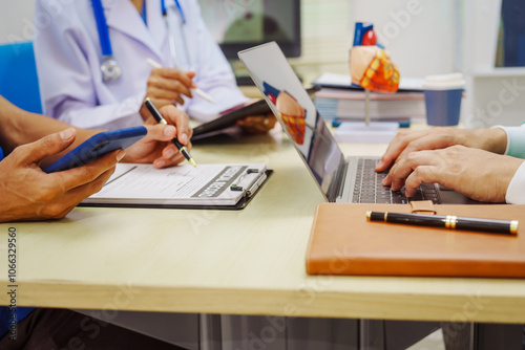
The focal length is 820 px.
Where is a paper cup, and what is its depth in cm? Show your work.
Position in the image: (443, 99)
Endpoints: (441, 126), (446, 74)
Apparent span = sqrt((446 - 441)^2 + (126 - 74)^2) = 52 px
Actual span: about 8.9 cm
Distance from the camera = focal length * actual span / apparent span = 820 * 8.9 / 52 = 140.3 cm
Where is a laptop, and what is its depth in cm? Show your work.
Position in the image: (322, 140)
Endpoints: (238, 55), (463, 203)
Apparent span = sqrt((463 - 238)^2 + (203 - 55)^2) = 269 px
Actual span: about 33.6 cm
Distance from the camera = focal length * actual span / apparent span = 820 * 33.6 / 269 = 102.4 cm
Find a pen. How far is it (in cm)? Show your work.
Position in the image: (447, 222)
Endpoints: (366, 215), (517, 227)
Apparent span = sqrt((517 - 366)^2 + (227 - 215)^2) = 151 px
Actual span: about 14.8 cm
Distance from the camera = focal length * actual span / apparent span = 820 * 14.8 / 151 = 80.4 cm
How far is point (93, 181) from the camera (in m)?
0.926
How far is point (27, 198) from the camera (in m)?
0.908
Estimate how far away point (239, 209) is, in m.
0.955
